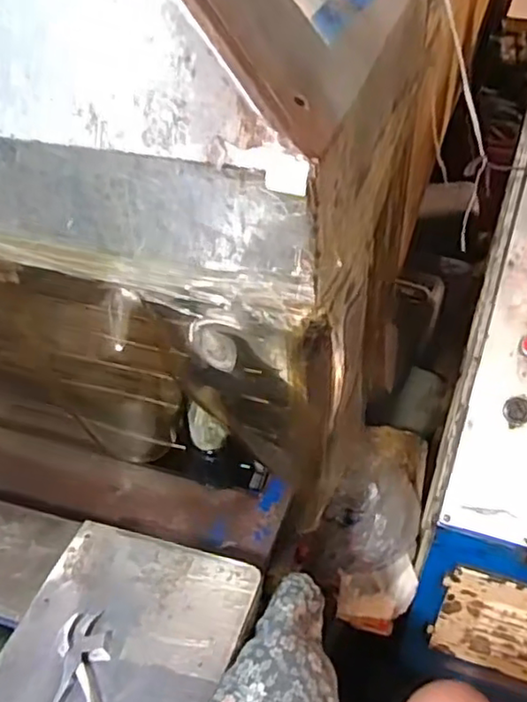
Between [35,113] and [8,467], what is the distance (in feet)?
1.895

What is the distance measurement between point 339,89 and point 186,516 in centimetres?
54.6

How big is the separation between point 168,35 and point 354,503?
0.990 metres

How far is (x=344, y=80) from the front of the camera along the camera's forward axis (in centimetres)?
55.2

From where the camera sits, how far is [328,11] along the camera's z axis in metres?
0.572

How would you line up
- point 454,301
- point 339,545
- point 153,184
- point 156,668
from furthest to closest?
point 454,301 > point 339,545 > point 156,668 > point 153,184

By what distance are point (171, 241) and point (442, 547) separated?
593mm

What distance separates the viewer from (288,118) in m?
0.485

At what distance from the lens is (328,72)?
54.1 centimetres

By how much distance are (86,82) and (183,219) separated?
0.121 metres

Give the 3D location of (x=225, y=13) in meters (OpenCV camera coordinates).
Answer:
(-0.025, -0.233, 0.474)

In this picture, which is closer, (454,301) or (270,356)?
(270,356)

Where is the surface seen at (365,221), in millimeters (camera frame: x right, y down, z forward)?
(105, -131, 670)

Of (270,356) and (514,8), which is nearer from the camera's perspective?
(270,356)

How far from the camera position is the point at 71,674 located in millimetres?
617

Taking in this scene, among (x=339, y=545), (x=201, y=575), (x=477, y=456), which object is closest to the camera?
(x=201, y=575)

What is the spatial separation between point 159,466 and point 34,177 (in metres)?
0.460

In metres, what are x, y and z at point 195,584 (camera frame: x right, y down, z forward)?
(-0.073, 0.251, 0.682)

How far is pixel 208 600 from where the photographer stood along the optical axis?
66.7 centimetres

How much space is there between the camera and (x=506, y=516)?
0.840 meters

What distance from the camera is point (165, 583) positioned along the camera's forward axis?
2.245ft

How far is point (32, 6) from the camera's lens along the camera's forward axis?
507 millimetres

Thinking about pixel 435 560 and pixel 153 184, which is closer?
pixel 153 184
